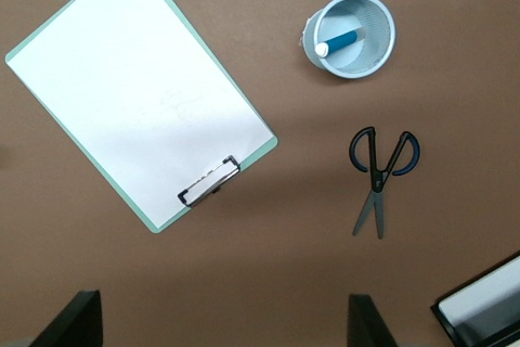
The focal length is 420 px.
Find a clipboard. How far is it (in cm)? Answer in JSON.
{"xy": [117, 65], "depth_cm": 54.8}
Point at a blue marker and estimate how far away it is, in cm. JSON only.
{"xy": [324, 49], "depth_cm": 43.6}
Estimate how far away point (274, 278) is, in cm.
61.8
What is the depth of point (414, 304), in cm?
63.3
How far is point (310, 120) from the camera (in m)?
0.572
